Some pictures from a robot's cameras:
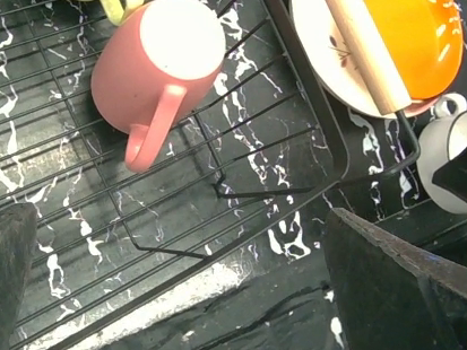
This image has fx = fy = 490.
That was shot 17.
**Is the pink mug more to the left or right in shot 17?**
left

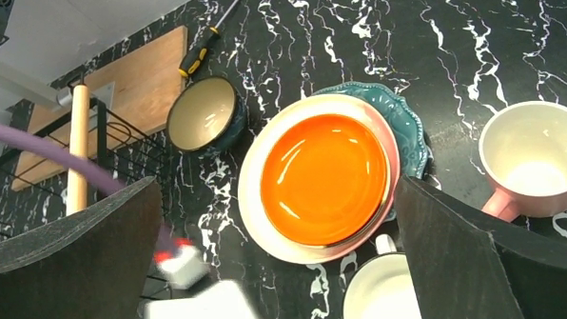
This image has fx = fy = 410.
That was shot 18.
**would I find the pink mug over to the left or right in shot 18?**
right

